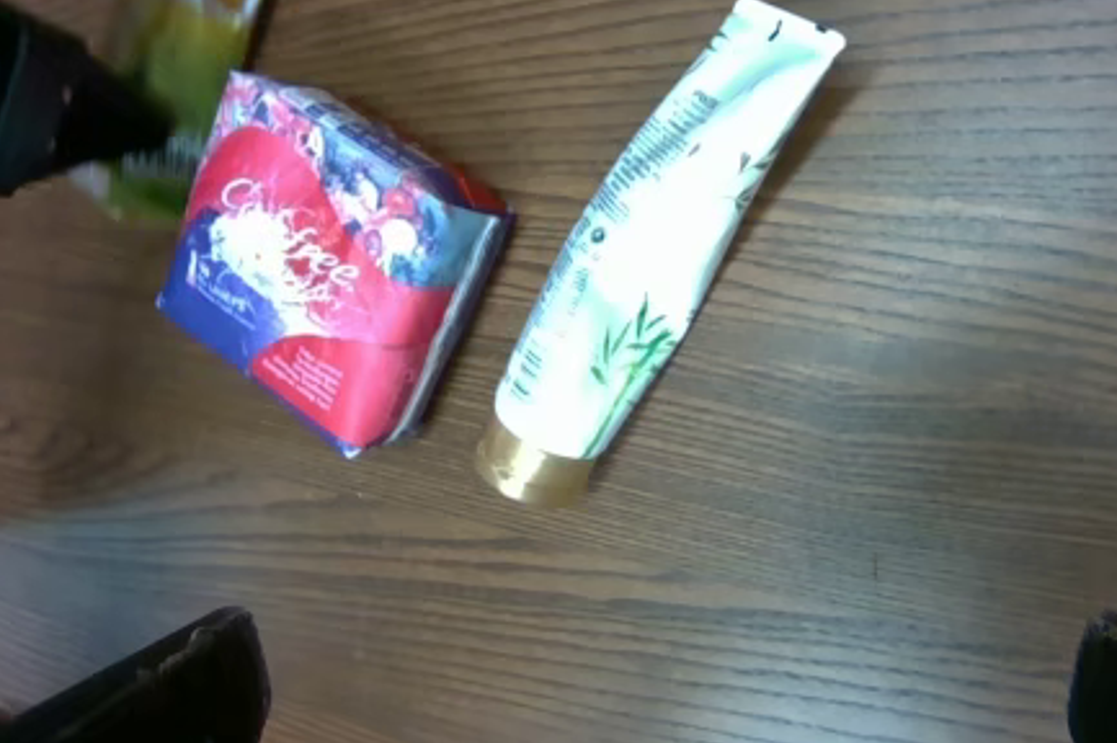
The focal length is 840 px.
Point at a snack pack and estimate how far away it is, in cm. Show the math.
Location: (341, 236)
Edges: (190, 205), (460, 333)
Size in pixels = √((460 - 190)² + (333 - 205)²) = 299 px
Real size ≈ 12.9 cm
Distance from the camera = focal length · real size / size in pixels = 840 · 12.9 / 299 = 36.2 cm
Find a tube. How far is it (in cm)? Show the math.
Location: (651, 238)
Edges: (510, 497), (778, 11)
Size in pixels = √((778 - 510)² + (497 - 11)²) = 555 px
Real size ≈ 20.8 cm
Distance from the camera = focal length · real size / size in pixels = 840 · 20.8 / 555 = 31.5 cm
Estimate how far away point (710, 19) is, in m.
0.334
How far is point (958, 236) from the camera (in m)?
0.308
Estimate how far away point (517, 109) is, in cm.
36.8
